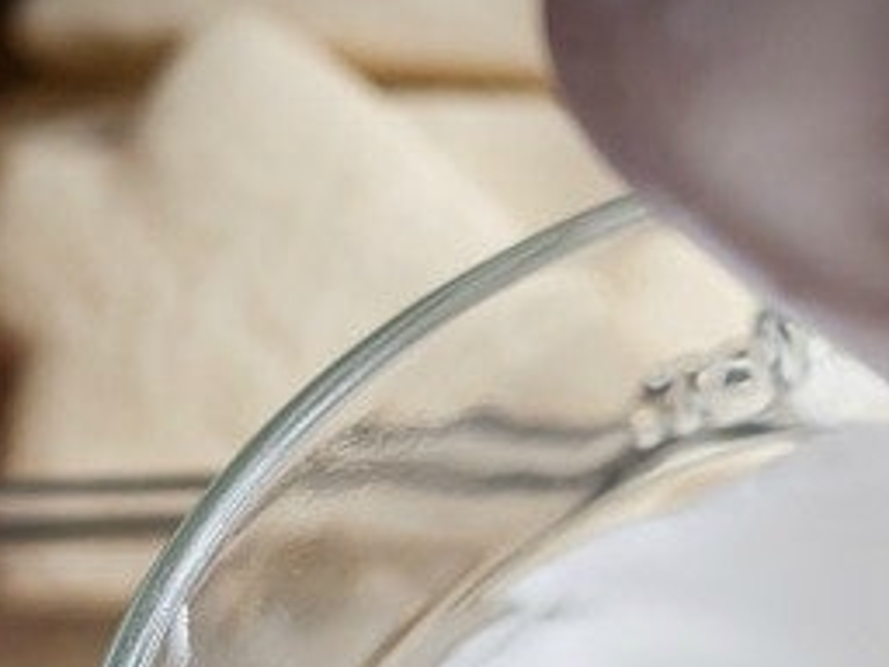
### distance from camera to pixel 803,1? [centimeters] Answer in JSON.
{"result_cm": 46.0}

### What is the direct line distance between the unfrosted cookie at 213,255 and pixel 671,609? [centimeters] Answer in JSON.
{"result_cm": 10.9}

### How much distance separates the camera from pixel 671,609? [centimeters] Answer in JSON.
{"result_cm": 54.7}

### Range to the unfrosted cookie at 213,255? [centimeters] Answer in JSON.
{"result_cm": 62.9}

